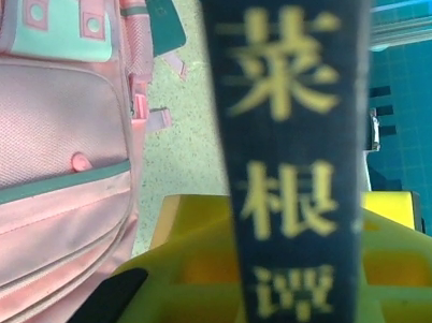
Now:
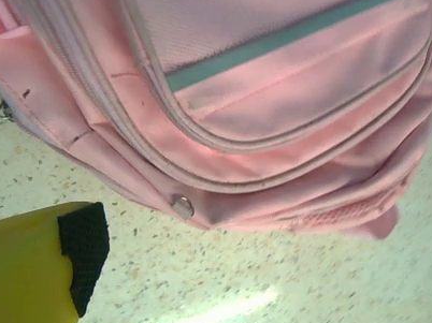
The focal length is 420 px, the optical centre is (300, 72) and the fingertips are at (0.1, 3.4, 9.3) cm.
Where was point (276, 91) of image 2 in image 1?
out of view
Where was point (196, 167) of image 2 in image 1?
out of view
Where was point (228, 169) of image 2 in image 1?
out of view
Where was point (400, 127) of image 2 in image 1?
[71, 302]
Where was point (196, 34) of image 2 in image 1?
out of view
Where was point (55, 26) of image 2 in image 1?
out of view
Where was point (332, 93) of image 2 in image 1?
[10, 266]
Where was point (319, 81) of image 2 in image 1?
out of view
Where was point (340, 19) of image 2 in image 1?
[41, 192]
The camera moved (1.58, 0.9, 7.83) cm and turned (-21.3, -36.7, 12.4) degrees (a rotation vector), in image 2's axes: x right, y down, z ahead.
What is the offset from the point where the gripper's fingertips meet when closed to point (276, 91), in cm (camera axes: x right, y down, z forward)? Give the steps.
Match in image 1: out of view, so can't triangulate
Depth ~ 24.4 cm
Right of the camera = (x - centre x) * depth / focal length = (276 - 300) * 24.4 / 420 = -1.4 cm
Down from the camera = (y - centre y) * depth / focal length = (91 - 72) * 24.4 / 420 = 1.1 cm
From the fingertips = (right, down, depth) - fingertips = (-1.4, 1.1, 24.4) - (0.1, 3.4, 9.3) = (-1.5, -2.3, 15.1) cm
Between the fingers? no
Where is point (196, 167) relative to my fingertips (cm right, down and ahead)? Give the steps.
Match in image 1: out of view, so can't triangulate
Depth ~ 23.0 cm
Right of the camera = (x - centre x) * depth / focal length = (196 - 300) * 23.0 / 420 = -5.7 cm
Down from the camera = (y - centre y) * depth / focal length = (167 - 72) * 23.0 / 420 = 5.2 cm
From the fingertips = (right, down, depth) - fingertips = (-5.7, 5.2, 23.0) - (0.1, 3.4, 9.3) = (-5.8, 1.8, 13.7) cm
Between the fingers? no
